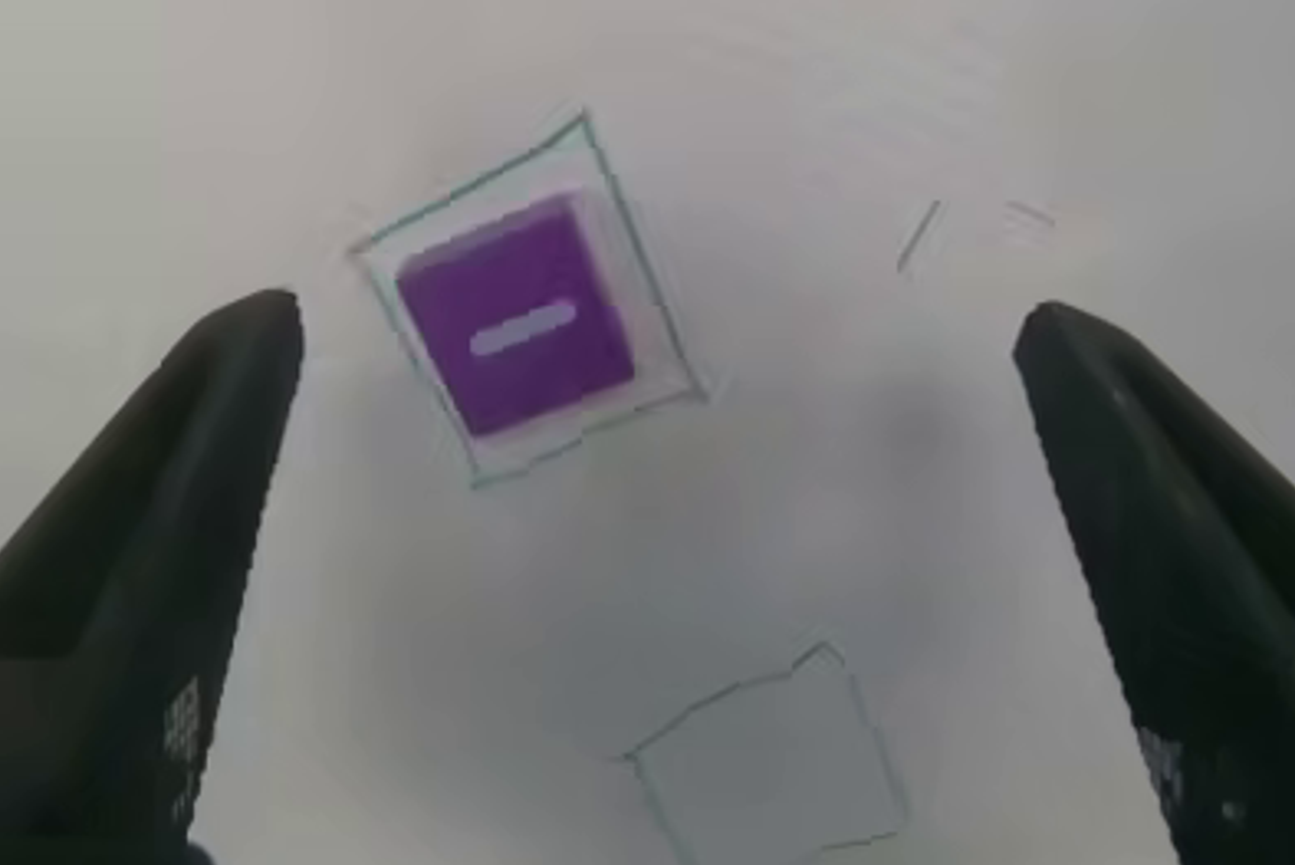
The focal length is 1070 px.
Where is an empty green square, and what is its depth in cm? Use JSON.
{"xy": [764, 767], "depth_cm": 21.8}
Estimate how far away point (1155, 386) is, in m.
0.11
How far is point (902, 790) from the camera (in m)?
0.22
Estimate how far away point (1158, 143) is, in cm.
17.6
